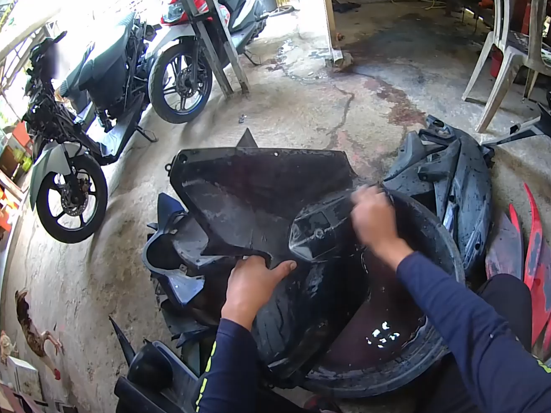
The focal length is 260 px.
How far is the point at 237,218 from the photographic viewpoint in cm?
43.1

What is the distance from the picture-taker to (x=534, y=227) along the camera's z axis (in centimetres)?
49.9

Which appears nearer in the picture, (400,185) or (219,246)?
(219,246)

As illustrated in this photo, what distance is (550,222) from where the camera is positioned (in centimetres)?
53.2

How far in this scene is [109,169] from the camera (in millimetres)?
1550

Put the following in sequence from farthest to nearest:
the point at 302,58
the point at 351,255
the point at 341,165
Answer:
the point at 302,58 → the point at 341,165 → the point at 351,255

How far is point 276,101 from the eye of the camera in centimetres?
130.1

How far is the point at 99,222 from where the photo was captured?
123.7 cm

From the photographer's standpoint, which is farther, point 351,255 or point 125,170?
point 125,170

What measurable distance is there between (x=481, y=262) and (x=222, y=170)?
0.713 m

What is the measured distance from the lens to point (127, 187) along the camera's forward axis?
1.350 m

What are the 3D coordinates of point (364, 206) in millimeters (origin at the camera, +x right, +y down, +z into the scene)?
(173, 1, 481)

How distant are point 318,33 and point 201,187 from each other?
2026 mm

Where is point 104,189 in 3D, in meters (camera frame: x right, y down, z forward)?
(-1.003, -0.091, 1.244)

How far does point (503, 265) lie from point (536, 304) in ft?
0.575

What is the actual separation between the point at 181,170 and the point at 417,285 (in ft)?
1.392

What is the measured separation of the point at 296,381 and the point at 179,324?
448 mm

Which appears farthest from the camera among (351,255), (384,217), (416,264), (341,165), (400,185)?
(400,185)

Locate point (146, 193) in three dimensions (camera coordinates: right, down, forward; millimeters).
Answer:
(-694, -67, 1247)

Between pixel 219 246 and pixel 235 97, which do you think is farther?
pixel 235 97

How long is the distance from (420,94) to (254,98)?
34.67 inches

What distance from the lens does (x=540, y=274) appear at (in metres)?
0.425

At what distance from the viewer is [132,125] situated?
1.417m
